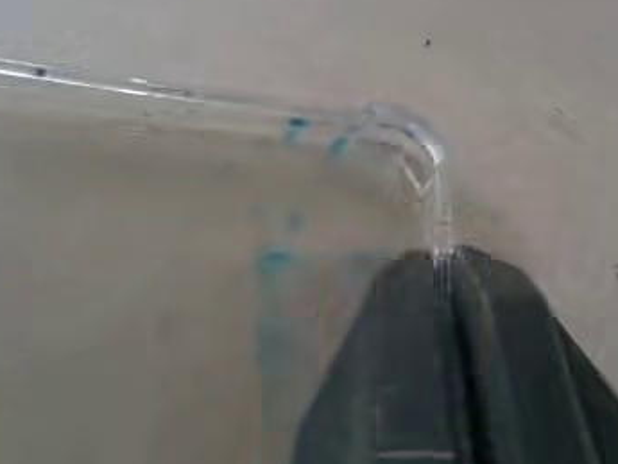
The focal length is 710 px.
From the look of it, the spot at pixel (552, 240) is 10.9 cm from the camera.
In this photo, of the spot at pixel (590, 430) and the spot at pixel (348, 233), the one closer to the camera is the spot at pixel (590, 430).
From where the picture was taken, the spot at pixel (65, 138) is about 10.4 cm away.
